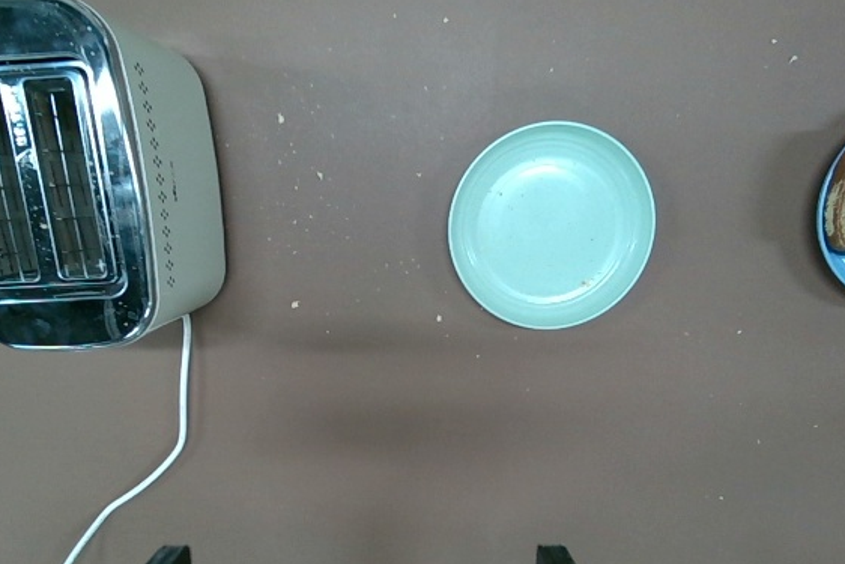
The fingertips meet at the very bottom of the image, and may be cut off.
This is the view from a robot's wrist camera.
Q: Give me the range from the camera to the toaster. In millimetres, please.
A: 424
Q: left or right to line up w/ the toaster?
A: left
